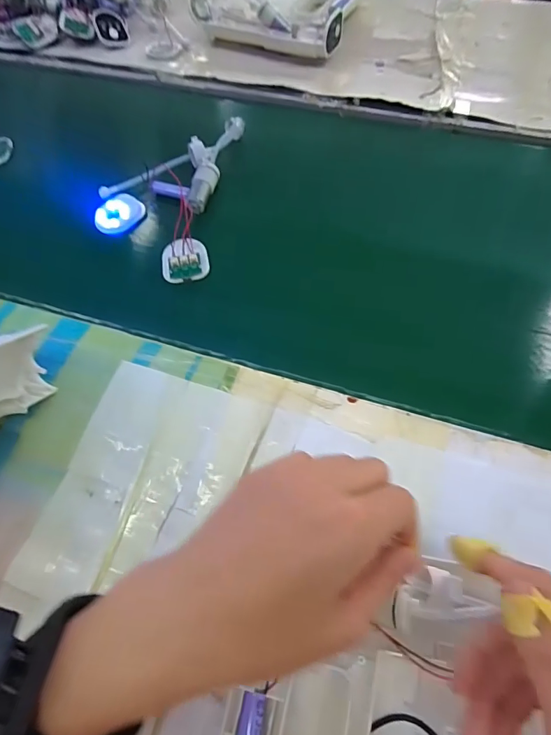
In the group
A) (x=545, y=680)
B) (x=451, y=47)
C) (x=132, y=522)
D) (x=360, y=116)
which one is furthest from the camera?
(x=451, y=47)

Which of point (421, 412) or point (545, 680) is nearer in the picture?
point (545, 680)

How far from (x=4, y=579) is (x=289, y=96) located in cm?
64.2

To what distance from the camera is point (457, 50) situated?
25.89 inches

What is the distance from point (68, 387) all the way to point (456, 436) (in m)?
0.340

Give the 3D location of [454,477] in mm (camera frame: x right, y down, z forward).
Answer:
(140, 86, 340)

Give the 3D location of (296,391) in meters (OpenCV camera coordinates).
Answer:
(0.018, 0.021, 0.384)

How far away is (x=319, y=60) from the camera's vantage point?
646 millimetres

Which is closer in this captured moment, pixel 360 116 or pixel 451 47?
pixel 360 116

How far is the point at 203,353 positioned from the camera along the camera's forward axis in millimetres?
422

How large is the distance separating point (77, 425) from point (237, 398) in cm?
14.0

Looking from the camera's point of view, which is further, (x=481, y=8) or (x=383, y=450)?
(x=481, y=8)

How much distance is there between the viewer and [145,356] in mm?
403

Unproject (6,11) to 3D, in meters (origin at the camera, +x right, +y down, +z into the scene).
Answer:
(-0.448, -0.593, 0.724)

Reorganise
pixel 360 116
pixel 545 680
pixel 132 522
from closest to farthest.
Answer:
pixel 545 680 < pixel 132 522 < pixel 360 116

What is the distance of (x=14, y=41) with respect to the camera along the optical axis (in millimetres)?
698

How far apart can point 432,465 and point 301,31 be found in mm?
670

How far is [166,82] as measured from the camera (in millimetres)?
639

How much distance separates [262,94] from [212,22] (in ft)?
0.632

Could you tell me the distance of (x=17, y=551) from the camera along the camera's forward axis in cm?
33.8

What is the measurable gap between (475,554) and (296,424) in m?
0.172

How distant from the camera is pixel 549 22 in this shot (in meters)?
0.654

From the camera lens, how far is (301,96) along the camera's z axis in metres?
0.599
